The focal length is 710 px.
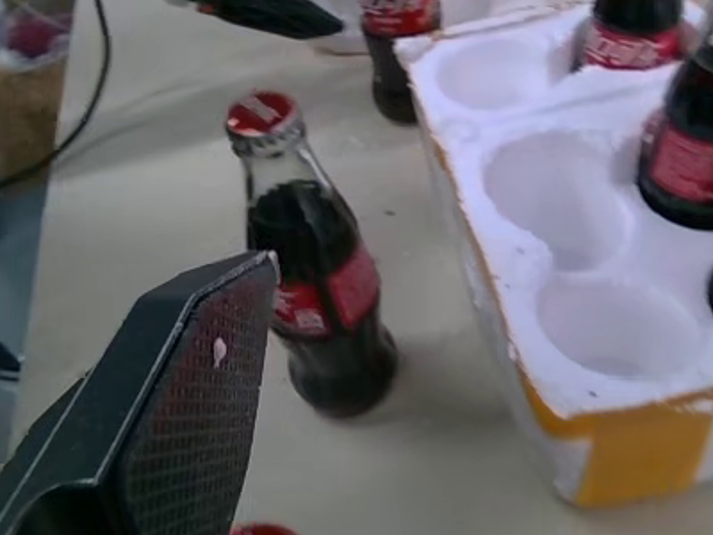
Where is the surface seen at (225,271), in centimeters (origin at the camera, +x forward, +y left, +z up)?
(9.0, 1.6, 0.0)

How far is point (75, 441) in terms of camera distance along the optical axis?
63mm

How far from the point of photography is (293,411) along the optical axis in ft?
1.228

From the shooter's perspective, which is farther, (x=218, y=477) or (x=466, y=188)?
(x=466, y=188)

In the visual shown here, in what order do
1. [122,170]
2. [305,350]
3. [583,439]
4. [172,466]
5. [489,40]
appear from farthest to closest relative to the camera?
[122,170], [489,40], [305,350], [583,439], [172,466]

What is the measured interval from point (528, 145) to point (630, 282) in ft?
0.280

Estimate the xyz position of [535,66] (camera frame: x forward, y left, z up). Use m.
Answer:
(0.394, -0.103, 0.116)

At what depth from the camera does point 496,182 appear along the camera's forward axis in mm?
333

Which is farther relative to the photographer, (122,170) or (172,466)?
(122,170)

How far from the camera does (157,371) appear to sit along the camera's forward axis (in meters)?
0.069

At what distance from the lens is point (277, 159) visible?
27.0cm

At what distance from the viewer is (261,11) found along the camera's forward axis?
17.27 inches

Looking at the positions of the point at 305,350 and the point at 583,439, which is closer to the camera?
the point at 583,439

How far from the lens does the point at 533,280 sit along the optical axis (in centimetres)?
28.1

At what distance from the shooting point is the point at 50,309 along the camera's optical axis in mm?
458

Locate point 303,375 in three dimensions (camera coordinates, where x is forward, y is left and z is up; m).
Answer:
(0.342, 0.024, -0.051)

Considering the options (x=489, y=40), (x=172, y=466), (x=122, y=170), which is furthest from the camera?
(x=122, y=170)

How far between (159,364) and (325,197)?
22.2cm

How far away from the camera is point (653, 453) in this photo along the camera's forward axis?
26.7 centimetres

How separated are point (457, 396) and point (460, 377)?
0.039 ft

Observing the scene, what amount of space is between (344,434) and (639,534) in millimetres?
145

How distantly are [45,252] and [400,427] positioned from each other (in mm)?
282
